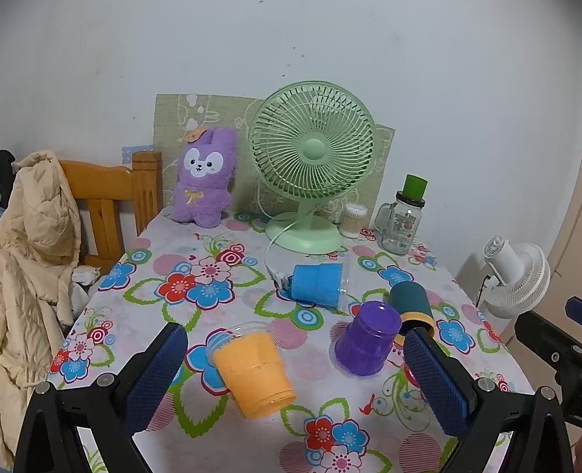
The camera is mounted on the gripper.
**Question:** What's the as-the-crow-flies distance from the spot at (160, 192) to the spot at (450, 60), in metres?
**Answer:** around 0.862 m

**Question:** From where this photo was taken, how far away is the spot at (160, 192), in metres?
**Answer:** around 0.601 m

**Question:** What's the depth of the spot at (450, 60) in this frame, in metres?
**Answer:** around 0.496 m

**Question:** What distance is the spot at (229, 428) from the camera at, in metres?
**Answer:** around 0.198 m

